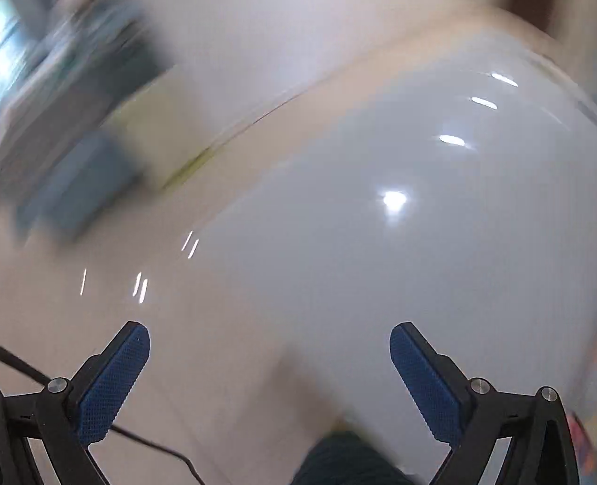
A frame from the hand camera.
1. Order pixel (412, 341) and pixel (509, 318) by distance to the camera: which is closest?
Pixel (412, 341)
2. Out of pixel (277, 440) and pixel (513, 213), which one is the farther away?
Pixel (277, 440)
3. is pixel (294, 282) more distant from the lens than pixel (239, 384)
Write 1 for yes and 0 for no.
0
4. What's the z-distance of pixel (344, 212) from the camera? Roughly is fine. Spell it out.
Thirty-one centimetres
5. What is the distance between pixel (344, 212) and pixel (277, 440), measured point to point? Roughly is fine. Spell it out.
Sixty centimetres
